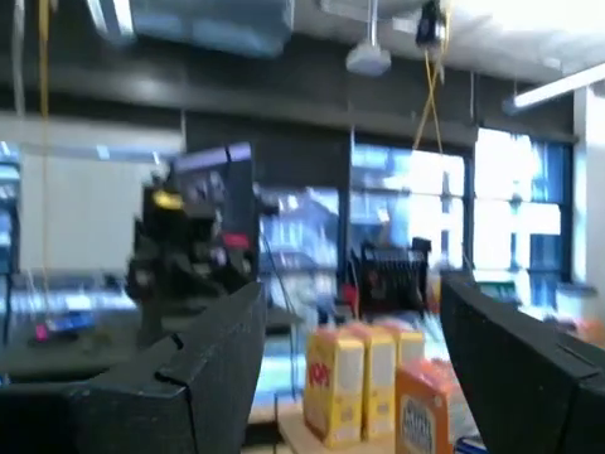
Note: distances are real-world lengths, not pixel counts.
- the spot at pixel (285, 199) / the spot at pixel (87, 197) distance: 5.2 feet.
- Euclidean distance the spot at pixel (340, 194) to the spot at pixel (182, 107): 5.0 feet.
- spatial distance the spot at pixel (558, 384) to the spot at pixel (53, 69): 12.4 feet.
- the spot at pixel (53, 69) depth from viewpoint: 10.2 feet.
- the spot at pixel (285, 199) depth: 11.8 feet.
